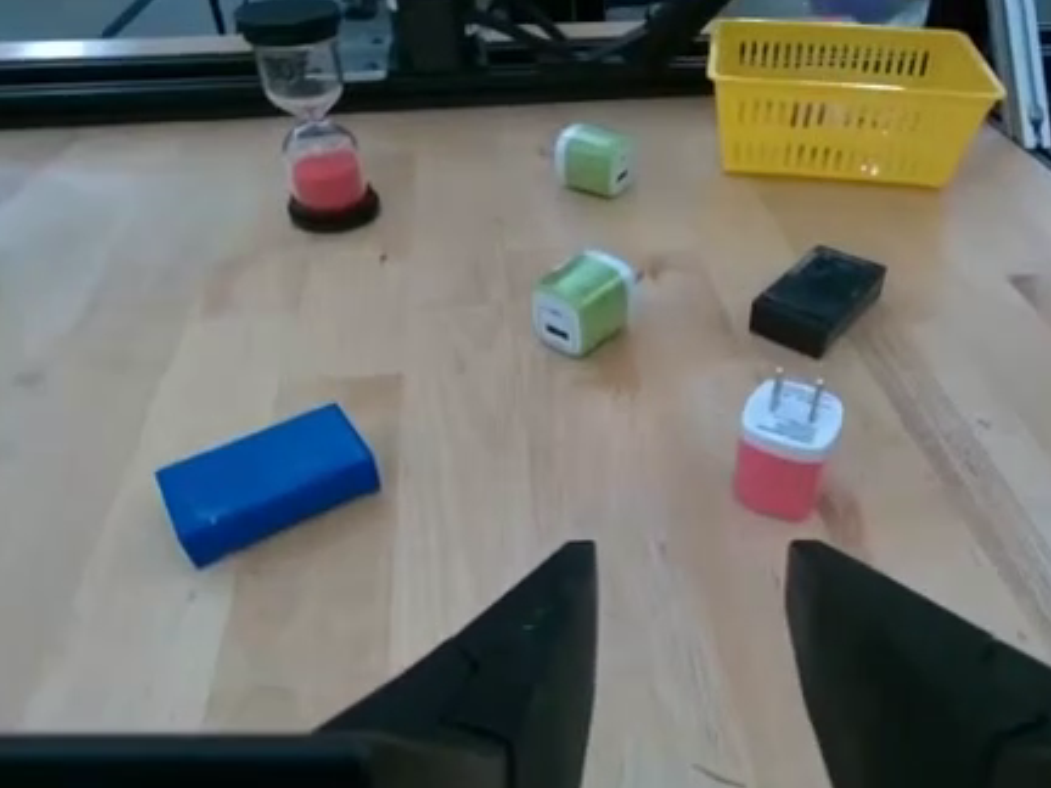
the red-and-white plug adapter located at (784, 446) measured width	27 mm
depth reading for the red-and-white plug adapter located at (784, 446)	242 mm
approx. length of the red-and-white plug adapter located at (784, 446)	46 mm
